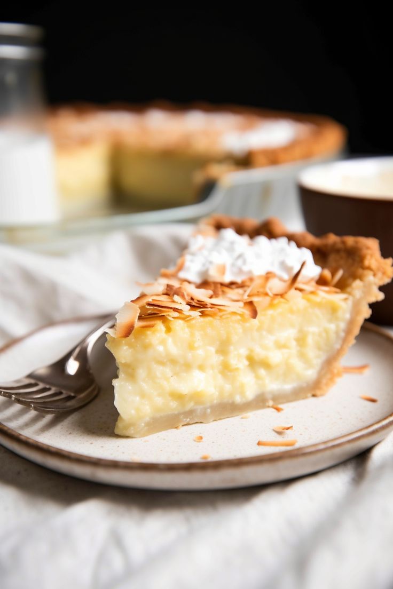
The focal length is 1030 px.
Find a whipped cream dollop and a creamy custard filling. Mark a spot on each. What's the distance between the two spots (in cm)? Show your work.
Whipped cream dollop: pixel (244, 259), depth ~ 40.1 cm
Creamy custard filling: pixel (224, 359), depth ~ 37.9 cm
Difference in the image plane ~ 3.9 cm
Depth difference = 40.1 - 37.9 = 2.2 cm
Straight-line distance = sqrt(difference in the image plane**2 + depth difference**2) = sqrt(3.9**2 + 2.2**2) = 4.5 cm
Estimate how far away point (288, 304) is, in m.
0.386
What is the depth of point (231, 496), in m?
0.331
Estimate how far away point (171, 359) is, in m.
0.367
